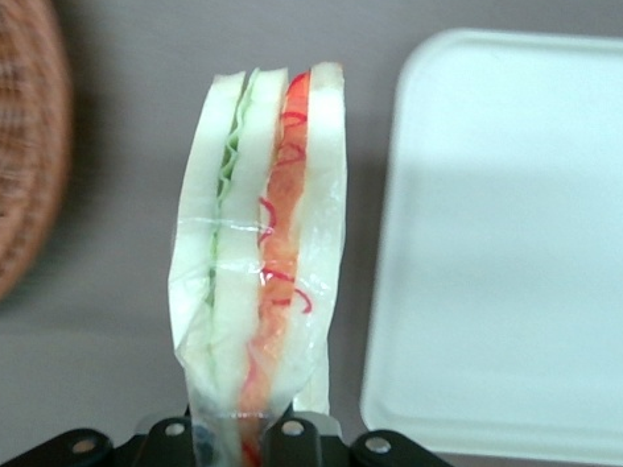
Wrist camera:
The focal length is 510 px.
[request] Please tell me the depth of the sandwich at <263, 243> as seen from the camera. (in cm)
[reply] around 13.1 centimetres
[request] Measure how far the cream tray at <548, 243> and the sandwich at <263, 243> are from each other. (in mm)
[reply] around 242 millimetres
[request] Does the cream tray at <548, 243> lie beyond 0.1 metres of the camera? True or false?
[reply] true
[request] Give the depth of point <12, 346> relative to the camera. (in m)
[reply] around 0.342 metres
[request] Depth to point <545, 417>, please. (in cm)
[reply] around 35.4 centimetres
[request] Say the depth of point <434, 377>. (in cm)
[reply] around 34.5 centimetres
